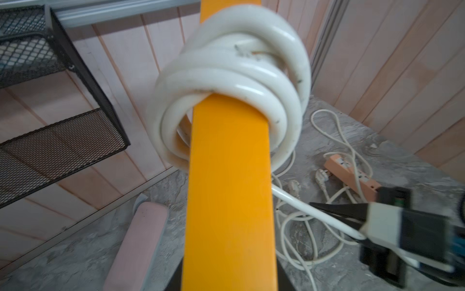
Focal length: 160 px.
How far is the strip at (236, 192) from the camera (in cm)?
5.7
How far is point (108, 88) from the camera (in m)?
0.28
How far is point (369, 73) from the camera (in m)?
0.55
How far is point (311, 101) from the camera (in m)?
0.66
